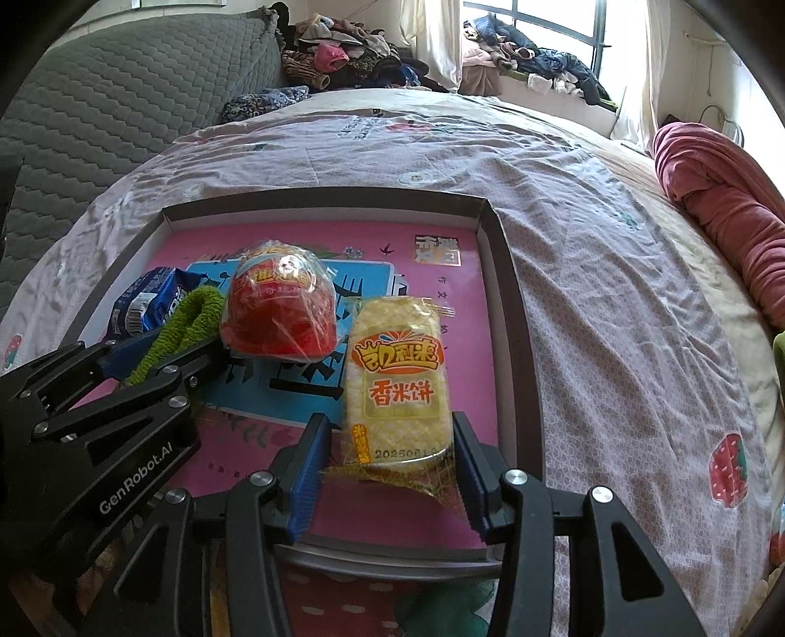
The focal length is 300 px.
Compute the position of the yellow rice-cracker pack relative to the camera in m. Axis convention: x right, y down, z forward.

(0.002, 0.032, 0.097)

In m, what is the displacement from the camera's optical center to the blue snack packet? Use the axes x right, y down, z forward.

(-0.154, -0.021, 0.140)

